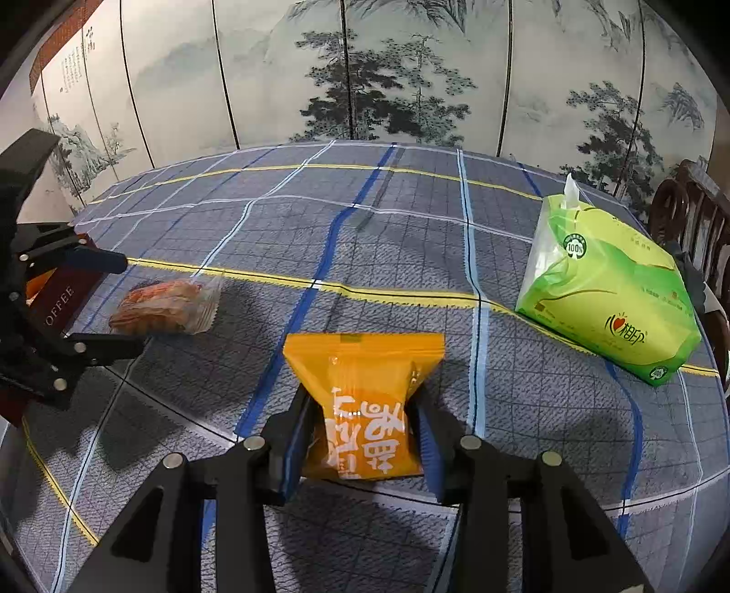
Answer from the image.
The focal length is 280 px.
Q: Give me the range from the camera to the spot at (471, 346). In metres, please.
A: Approx. 0.139 metres.
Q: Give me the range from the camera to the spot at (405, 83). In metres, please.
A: Approx. 0.617 metres.
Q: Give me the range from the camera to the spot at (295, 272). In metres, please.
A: Approx. 0.189 metres.
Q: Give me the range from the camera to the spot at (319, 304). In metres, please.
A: Approx. 0.167 metres.
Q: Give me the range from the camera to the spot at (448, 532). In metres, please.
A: Approx. 0.084 metres.
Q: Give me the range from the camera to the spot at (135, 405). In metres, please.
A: Approx. 0.124 metres.
